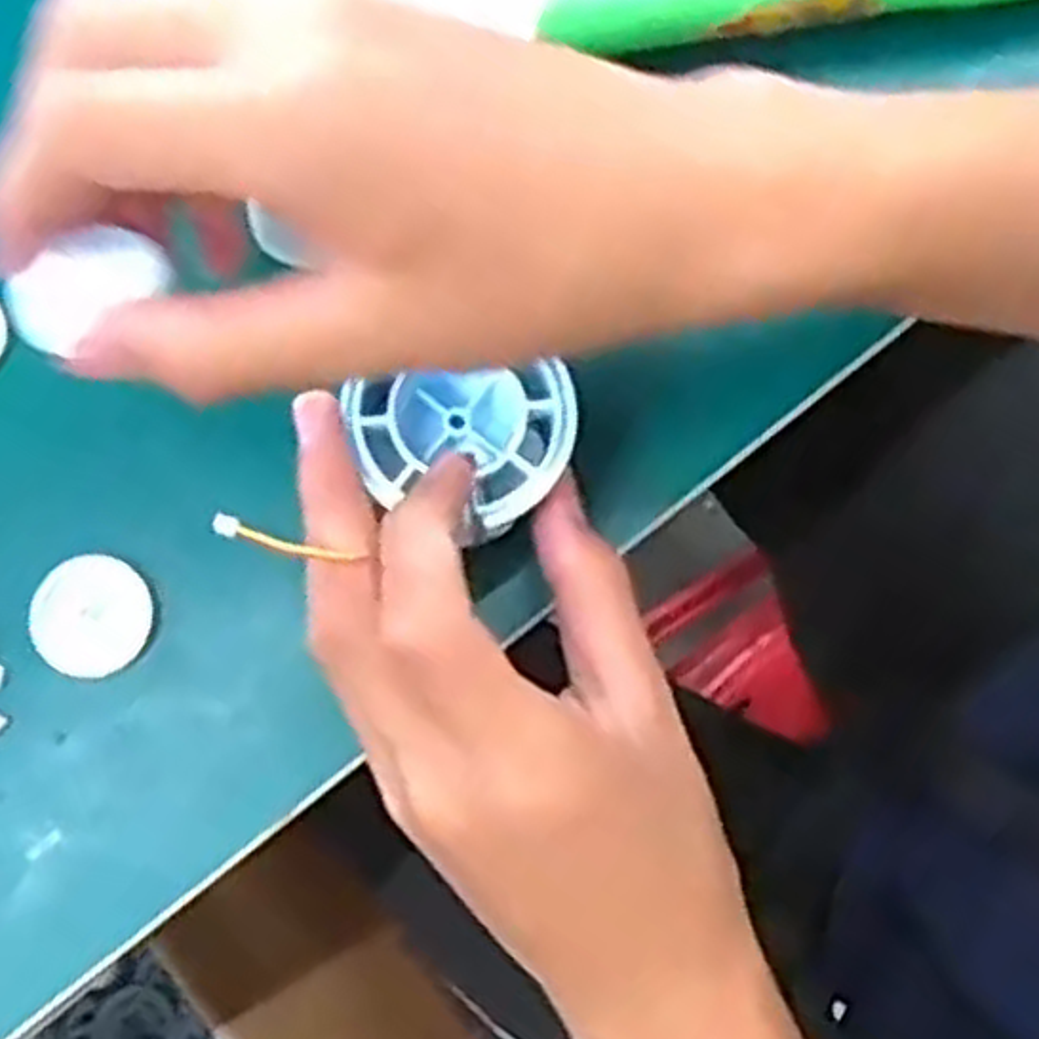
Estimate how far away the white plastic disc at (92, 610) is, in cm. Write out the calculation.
Edge pixels: (27, 617), (156, 617)
Physical span: about 3.5 cm
Apparent span = 156 - 27 = 129 px
Focal length: about 1280 px
Distance from the camera = focal length * physical span / apparent span = 1280 * 3.5 / 129 = 34.7 cm
